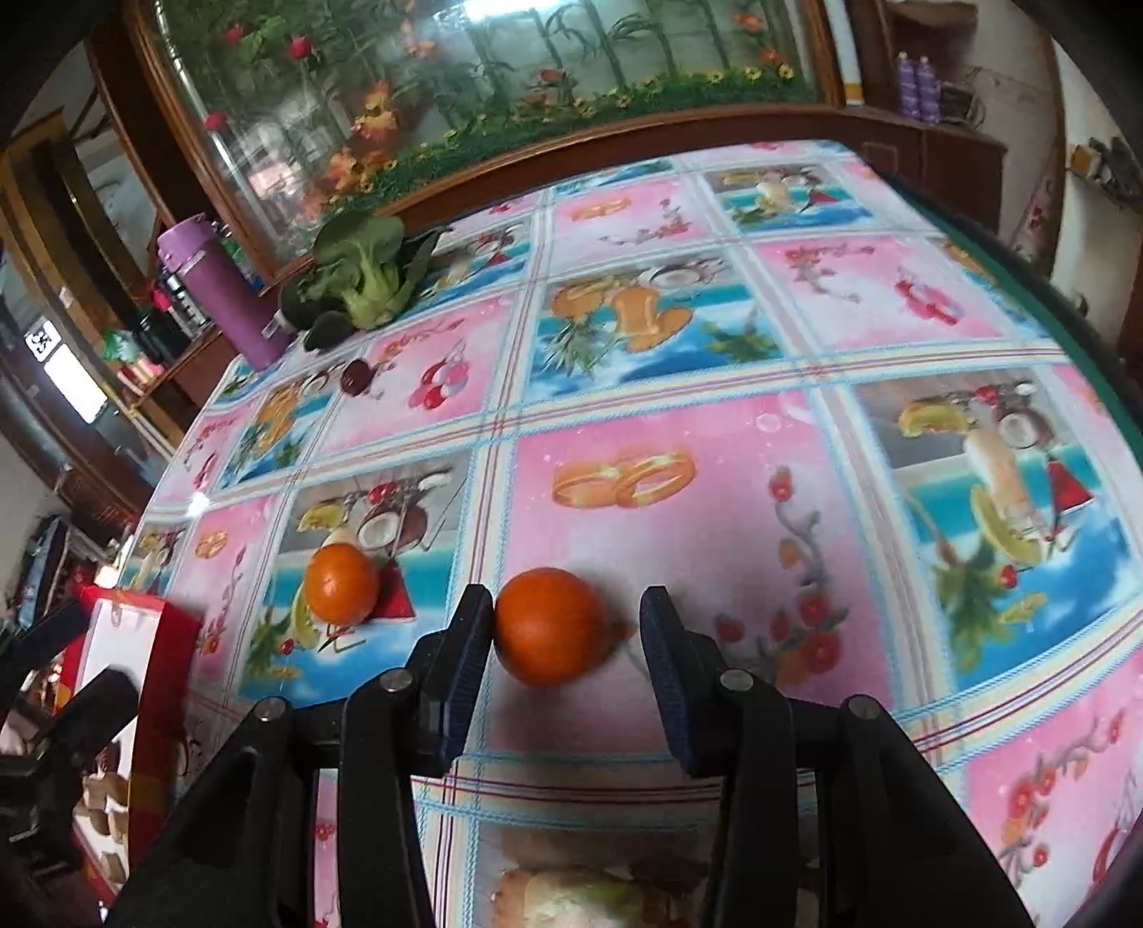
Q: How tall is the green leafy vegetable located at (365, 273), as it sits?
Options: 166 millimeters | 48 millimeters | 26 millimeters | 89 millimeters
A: 89 millimeters
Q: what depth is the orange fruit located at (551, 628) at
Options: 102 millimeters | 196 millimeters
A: 102 millimeters
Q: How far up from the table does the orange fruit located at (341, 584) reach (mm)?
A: 27 millimeters
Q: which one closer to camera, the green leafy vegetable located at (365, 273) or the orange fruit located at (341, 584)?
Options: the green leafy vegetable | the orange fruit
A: the orange fruit
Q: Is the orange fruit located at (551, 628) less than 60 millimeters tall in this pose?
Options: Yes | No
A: Yes
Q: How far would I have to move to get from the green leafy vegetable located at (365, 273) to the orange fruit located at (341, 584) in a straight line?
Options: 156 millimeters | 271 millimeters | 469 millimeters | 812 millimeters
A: 271 millimeters
